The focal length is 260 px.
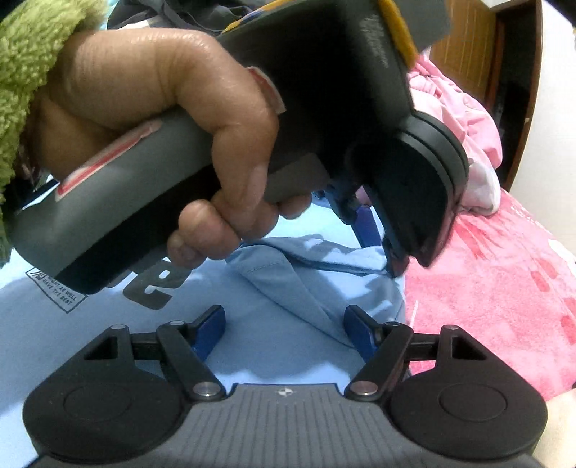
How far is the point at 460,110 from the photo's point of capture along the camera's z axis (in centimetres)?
54.9

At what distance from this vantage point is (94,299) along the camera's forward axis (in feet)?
0.445

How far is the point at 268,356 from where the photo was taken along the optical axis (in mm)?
126

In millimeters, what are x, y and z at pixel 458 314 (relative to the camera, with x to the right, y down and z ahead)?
(135, 53, 174)

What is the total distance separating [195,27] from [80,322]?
12.84 inches

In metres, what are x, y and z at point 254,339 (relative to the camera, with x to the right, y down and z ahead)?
(-0.016, 0.048, 0.133)

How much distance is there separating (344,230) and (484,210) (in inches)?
11.72

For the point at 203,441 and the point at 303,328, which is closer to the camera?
the point at 203,441

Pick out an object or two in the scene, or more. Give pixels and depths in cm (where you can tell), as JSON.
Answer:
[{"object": "wooden door", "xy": [468, 43]}, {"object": "shirt", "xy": [288, 288], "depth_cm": 15.6}]

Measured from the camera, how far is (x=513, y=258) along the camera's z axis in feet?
0.879

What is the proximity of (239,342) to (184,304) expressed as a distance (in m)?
0.042

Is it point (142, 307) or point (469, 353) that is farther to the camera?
point (142, 307)

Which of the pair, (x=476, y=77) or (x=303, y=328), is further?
(x=476, y=77)

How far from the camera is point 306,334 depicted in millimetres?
139

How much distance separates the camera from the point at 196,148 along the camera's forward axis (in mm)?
72

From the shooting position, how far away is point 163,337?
8.3 centimetres

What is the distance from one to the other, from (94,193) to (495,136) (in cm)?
89.7

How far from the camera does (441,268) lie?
0.734 ft
